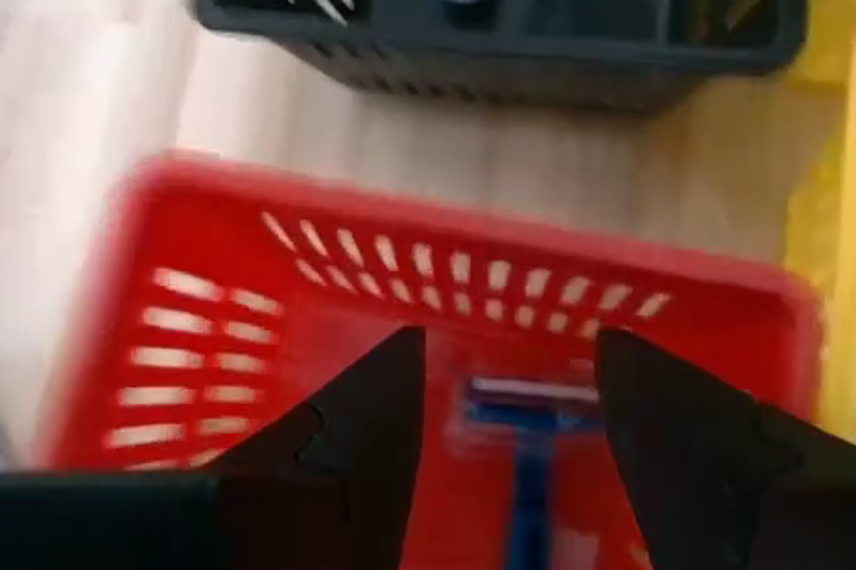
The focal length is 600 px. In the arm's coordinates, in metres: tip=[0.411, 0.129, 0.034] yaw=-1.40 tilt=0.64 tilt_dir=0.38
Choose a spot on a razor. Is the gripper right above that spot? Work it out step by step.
Razor: at (523, 452)
Where the gripper would land: (526, 374)
Error right in the image: about -0.002 m
Error up in the image: about -0.018 m
Image right, in the arm's axes = (cos(yaw), sin(yaw)) = (cos(-1.40), sin(-1.40)) = (0.170, -0.985)
Image up, in the arm's axes = (-sin(yaw), cos(yaw)) = (0.985, 0.170)
Move = error right * image right + error up * image up = -0.002 * (0.170, -0.985) + (-0.018) * (0.985, 0.170) = (-0.018, -0.001) m
New position = tip + move = (0.411, 0.129) + (-0.018, -0.001) = (0.393, 0.128) m
Distance to move = sqrt((-0.018)^2 + (-0.001)^2) = 0.018 m
Lined up (within 0.02 m)? 0.018 < 0.02, so yes
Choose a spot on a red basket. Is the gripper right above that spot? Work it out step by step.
Red basket: at (338, 327)
Where the gripper would land: (526, 374)
Error right in the image: about -0.047 m
Error up in the image: about 0.012 m
Image right, in the arm's axes = (cos(yaw), sin(yaw)) = (cos(-1.40), sin(-1.40)) = (0.170, -0.985)
Image up, in the arm's axes = (-sin(yaw), cos(yaw)) = (0.985, 0.170)
Move = error right * image right + error up * image up = -0.047 * (0.170, -0.985) + 0.012 * (0.985, 0.170) = (0.004, 0.048) m
New position = tip + move = (0.411, 0.129) + (0.004, 0.048) = (0.415, 0.177) m
Distance to move = sqrt(0.004^2 + 0.048^2) = 0.048 m
Lined up (within 0.02 m)? 0.048 >= 0.02, so no
